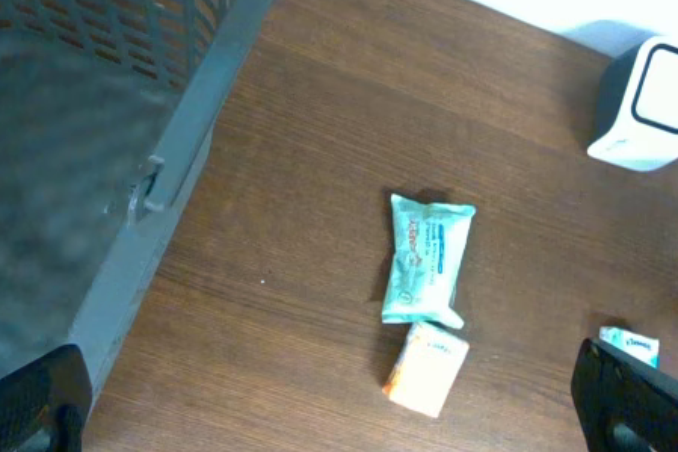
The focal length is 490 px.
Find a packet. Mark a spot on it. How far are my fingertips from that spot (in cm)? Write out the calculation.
Where the fingertips would meet: at (329, 370), depth: about 9.5 cm
Packet: at (432, 226), depth: about 49.0 cm
Ahead = object depth - fingertip depth = 49.0 - 9.5 = 39.5 cm
Right of the fingertips: about 9.8 cm
Down from the fingertips: about -0.5 cm
Straight-line distance = sqrt(ahead^2 + right^2 + down^2) = sqrt(39.5^2 + 9.8^2 + (-0.5)^2) = 40.7 cm
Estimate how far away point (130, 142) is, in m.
0.471
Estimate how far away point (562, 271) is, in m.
0.534
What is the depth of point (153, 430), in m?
0.430
